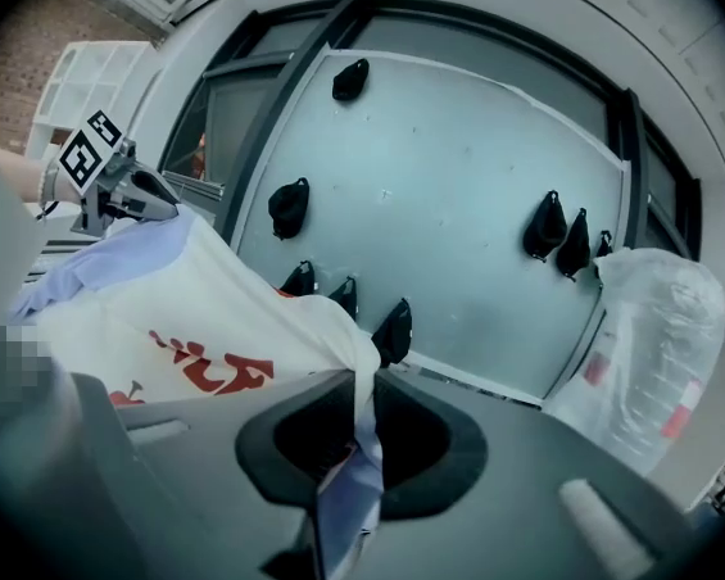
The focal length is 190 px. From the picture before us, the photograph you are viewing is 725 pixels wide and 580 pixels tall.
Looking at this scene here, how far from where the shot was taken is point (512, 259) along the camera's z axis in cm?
56.0

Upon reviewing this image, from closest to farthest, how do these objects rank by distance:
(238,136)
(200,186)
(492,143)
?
(492,143), (200,186), (238,136)

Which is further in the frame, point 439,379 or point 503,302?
point 439,379

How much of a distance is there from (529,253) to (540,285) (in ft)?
0.416

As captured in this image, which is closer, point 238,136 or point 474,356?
point 474,356

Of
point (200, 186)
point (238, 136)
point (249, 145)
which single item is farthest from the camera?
point (238, 136)

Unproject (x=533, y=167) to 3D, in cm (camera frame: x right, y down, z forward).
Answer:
(62.6, -43.1, 48.1)

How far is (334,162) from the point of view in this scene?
639 millimetres

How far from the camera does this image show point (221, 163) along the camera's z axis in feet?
3.128

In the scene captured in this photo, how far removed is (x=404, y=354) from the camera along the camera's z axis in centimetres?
64.9

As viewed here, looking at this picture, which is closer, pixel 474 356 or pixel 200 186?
pixel 474 356

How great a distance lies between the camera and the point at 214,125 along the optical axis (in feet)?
2.907

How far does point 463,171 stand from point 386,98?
0.432 meters

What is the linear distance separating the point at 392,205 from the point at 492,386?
0.785 m

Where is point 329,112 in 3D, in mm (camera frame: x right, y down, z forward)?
(-144, -728, 607)

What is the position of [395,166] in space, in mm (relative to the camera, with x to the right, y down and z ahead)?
(117, -433, 595)

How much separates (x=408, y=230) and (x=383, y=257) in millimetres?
127

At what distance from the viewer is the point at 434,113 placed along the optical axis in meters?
0.526

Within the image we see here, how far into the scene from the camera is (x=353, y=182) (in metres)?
0.637

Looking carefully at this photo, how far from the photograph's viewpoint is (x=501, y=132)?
483mm

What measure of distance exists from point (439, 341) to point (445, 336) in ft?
0.096

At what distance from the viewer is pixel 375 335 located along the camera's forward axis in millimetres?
664

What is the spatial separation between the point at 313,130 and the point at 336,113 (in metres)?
0.118
